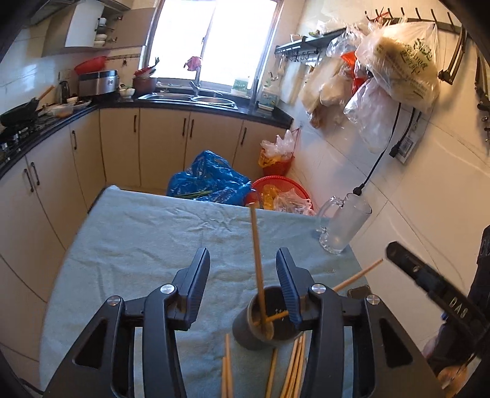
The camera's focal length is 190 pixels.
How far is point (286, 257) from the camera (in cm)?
10.5
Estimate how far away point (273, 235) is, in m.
0.45
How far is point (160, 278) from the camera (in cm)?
28.9
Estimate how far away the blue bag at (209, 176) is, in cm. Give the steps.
Actual size ≈ 27.9 cm
Edge pixels: (180, 172), (251, 182)
Apparent size = √((251 − 180)² + (182 − 172)²) = 72 px
Distance from the camera = focal length × actual size ÷ apparent size = 190 × 27.9 ÷ 72 = 73.6 cm
